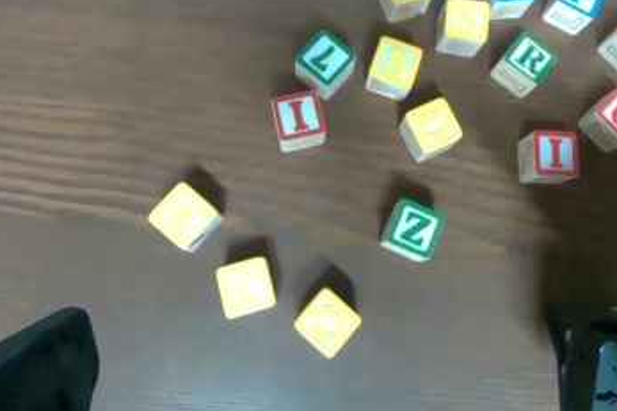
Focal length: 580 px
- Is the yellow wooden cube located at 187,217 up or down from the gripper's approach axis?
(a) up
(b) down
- (b)
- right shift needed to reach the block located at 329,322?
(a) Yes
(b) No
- (b)
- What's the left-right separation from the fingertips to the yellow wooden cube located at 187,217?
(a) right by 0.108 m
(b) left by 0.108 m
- (b)
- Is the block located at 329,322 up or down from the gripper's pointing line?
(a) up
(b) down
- (b)
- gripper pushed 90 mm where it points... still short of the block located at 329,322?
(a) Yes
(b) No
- (a)
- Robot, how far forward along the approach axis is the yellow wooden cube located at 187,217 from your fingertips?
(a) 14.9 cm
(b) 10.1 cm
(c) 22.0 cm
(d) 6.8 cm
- (c)
